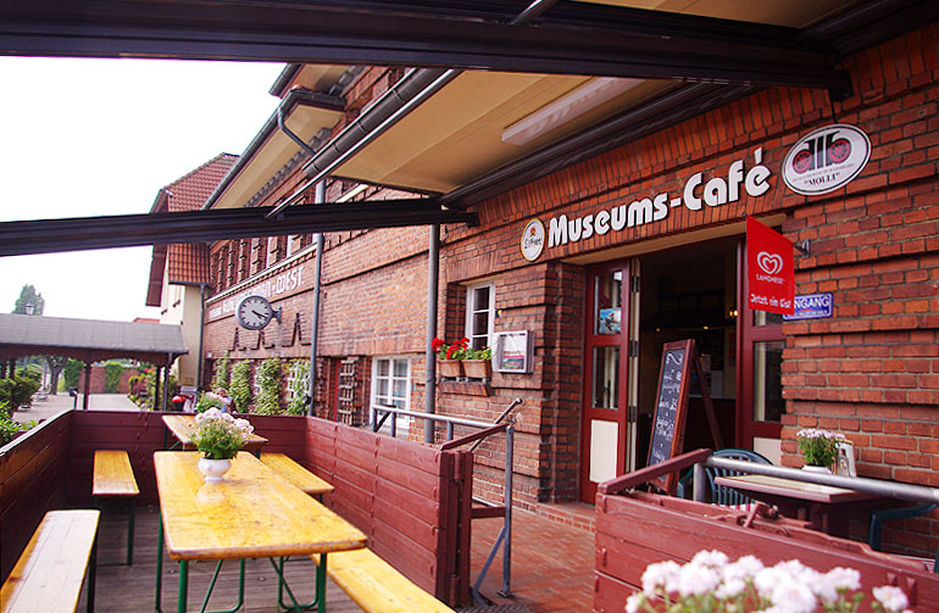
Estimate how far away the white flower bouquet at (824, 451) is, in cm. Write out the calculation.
Endpoints: (796, 439), (846, 439)
Actual size ≈ 29.5 cm
Apparent size = 846 - 796 = 50 px
Focal length ≈ 710 px
Depth = focal length × actual size / apparent size = 710 × 29.5 / 50 = 418.9 cm
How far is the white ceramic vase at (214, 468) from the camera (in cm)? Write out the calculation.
Endpoints: (197, 466), (231, 466)
Actual size ≈ 20.4 cm
Apparent size = 231 - 197 = 34 px
Depth = focal length × actual size / apparent size = 710 × 20.4 / 34 = 426.0 cm
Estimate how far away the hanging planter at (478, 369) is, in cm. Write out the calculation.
Endpoints: (463, 369), (491, 369)
Actual size ≈ 31.5 cm
Apparent size = 491 - 463 = 28 px
Depth = focal length × actual size / apparent size = 710 × 31.5 / 28 = 798.8 cm
